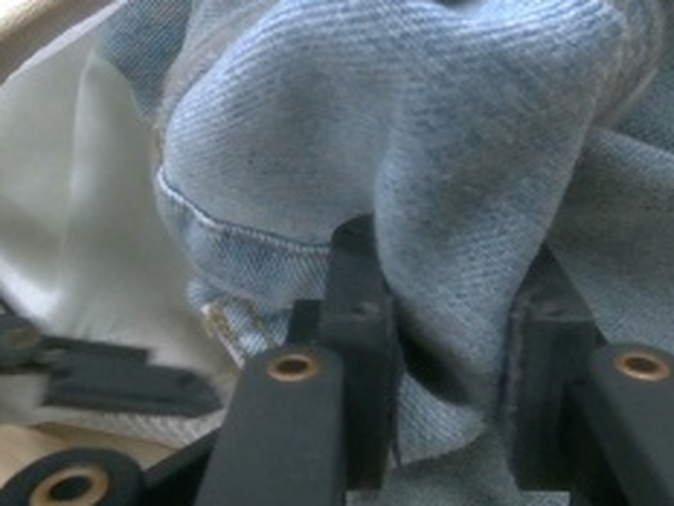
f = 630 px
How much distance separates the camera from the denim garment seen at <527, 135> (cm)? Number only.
7.1

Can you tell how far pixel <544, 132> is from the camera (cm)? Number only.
7.2

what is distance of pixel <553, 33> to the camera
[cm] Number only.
6.6

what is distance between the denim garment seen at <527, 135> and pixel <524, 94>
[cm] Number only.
0.5

